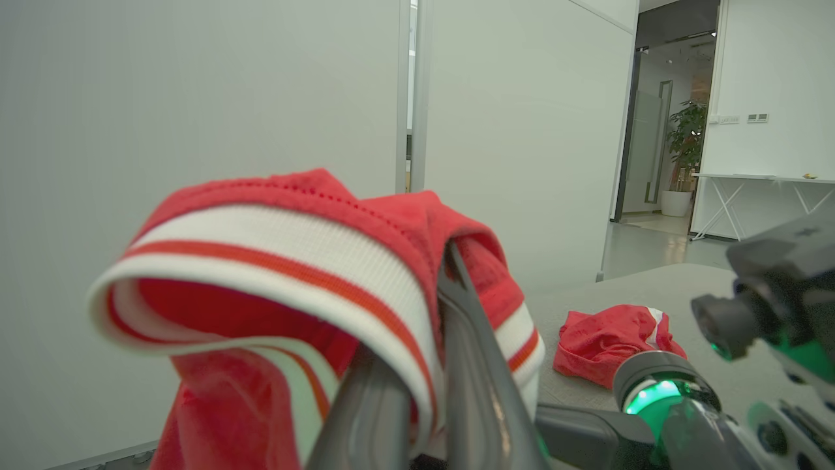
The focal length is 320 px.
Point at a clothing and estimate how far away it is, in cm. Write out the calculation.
Position in the image: (607, 337)
Endpoints: (555, 355), (672, 339)
Size in the image = √((672 − 555)² + (355 − 339)²) = 118 px
Actual size ≈ 16.9 cm
Distance = focal length × actual size / size in the image = 320 × 16.9 / 118 = 45.8 cm
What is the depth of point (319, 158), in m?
0.712
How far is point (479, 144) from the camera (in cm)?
93.1
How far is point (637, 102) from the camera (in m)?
3.935
